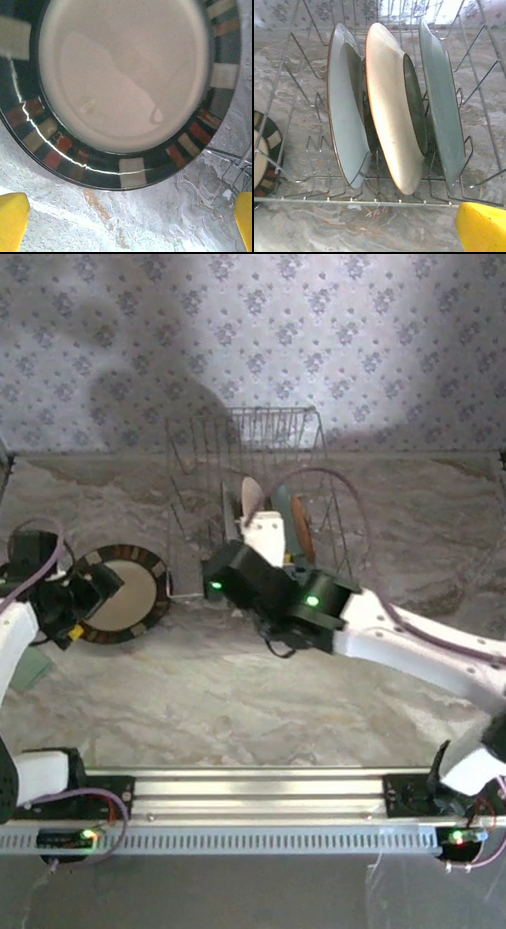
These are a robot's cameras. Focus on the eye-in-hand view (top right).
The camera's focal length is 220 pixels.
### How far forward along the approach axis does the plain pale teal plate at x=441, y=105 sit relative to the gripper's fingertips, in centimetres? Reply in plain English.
Along the gripper's pointing direction, the plain pale teal plate at x=441, y=105 lies ahead of the fingertips by 11.3 centimetres.

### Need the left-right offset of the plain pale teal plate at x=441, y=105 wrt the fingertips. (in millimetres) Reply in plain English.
Measured left/right from the fingertips, the plain pale teal plate at x=441, y=105 sits 82 millimetres to the right.

